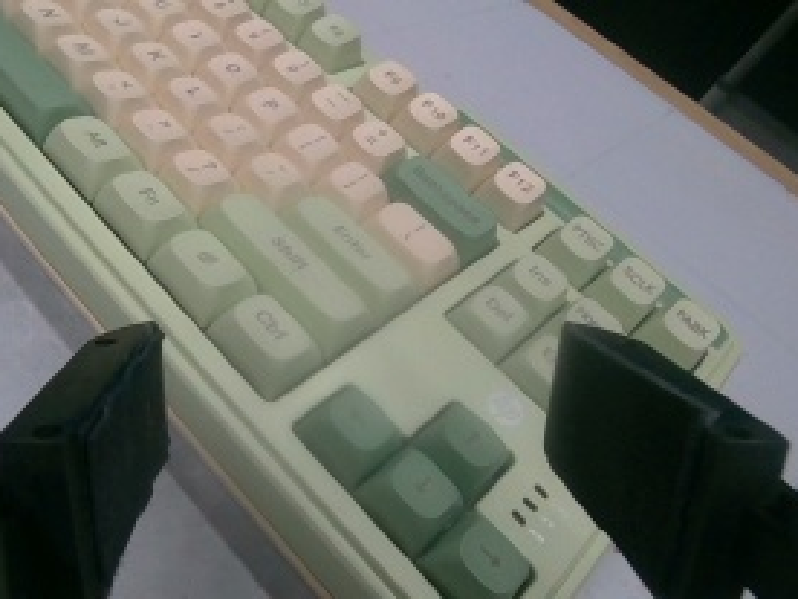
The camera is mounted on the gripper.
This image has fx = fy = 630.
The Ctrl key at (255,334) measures 0.9 in across.
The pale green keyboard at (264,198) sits 6.7 in from the camera.
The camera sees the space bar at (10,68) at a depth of 6.7 in.
